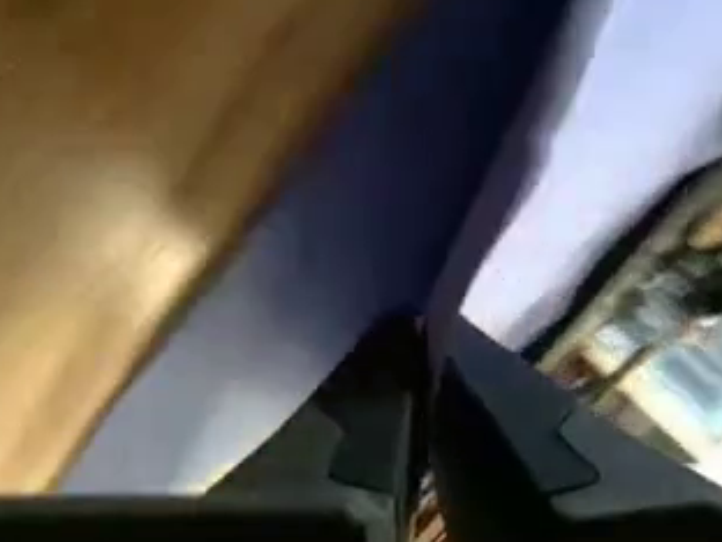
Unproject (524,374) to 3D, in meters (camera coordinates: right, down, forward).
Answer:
(0.018, 0.011, 0.082)

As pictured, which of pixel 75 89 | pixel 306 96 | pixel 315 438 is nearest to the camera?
pixel 315 438

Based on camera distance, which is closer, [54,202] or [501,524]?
[501,524]

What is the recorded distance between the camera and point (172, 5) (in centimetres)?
8.9

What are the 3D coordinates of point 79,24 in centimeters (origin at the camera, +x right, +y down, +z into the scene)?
(-3.2, -2.8, 8.2)

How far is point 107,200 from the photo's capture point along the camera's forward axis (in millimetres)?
108

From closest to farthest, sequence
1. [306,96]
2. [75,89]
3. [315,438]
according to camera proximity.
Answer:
[315,438], [75,89], [306,96]

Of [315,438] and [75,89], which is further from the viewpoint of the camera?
[75,89]

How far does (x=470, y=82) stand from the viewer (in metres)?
0.13

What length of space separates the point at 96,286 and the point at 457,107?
0.226 feet

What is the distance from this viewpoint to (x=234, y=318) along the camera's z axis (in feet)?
0.49

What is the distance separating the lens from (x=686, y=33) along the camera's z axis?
22.9 centimetres

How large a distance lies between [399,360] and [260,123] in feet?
0.17

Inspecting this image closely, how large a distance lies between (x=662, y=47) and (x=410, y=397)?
18.8 cm

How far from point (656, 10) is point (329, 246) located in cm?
12.2

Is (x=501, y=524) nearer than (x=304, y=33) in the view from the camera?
Yes

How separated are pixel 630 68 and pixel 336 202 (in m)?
0.12

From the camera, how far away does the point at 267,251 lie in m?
0.14

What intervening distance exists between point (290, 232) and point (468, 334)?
0.06 meters

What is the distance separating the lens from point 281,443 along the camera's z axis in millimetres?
67

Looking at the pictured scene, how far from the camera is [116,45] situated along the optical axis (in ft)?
0.29

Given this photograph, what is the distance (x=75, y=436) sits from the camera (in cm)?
15.2

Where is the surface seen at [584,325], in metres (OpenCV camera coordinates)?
(0.131, 0.031, 0.446)
